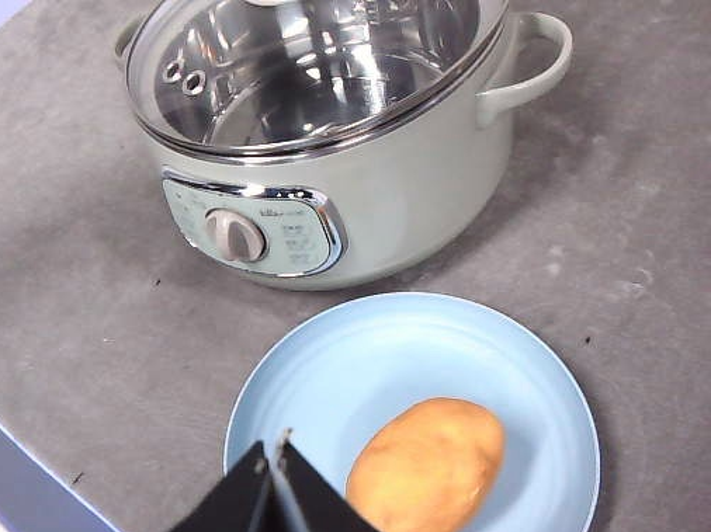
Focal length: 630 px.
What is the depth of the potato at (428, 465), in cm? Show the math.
Real size ~ 5.8 cm
Edges: (382, 427), (478, 507)
Size in pixels = sqrt((478 - 382)**2 + (507 - 427)**2) = 125 px
Distance from the camera = focal length * real size / size in pixels = 630 * 5.8 / 125 = 29.2 cm
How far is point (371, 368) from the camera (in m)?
0.397
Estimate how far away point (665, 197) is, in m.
0.414
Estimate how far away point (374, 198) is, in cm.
35.4
